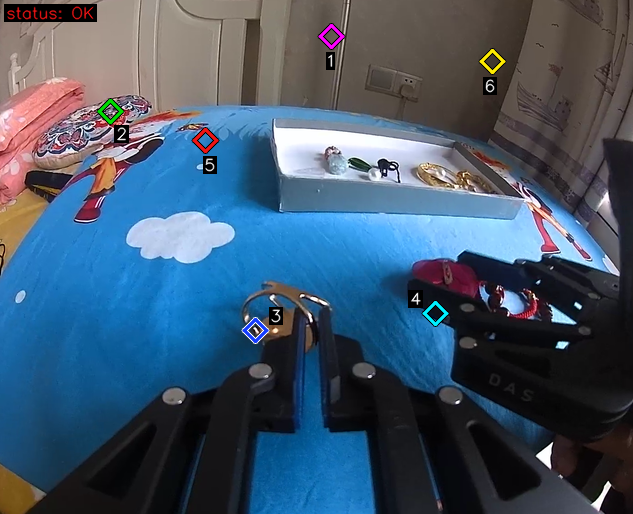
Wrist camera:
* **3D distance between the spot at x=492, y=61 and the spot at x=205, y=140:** 0.939 m
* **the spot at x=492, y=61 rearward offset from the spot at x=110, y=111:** 0.143 m
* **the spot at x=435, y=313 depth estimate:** 0.141 m
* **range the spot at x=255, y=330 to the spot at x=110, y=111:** 0.706 m
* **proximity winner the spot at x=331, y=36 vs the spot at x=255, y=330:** The spot at x=255, y=330
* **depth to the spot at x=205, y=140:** 0.332 m
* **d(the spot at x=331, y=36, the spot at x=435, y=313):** 0.867 m
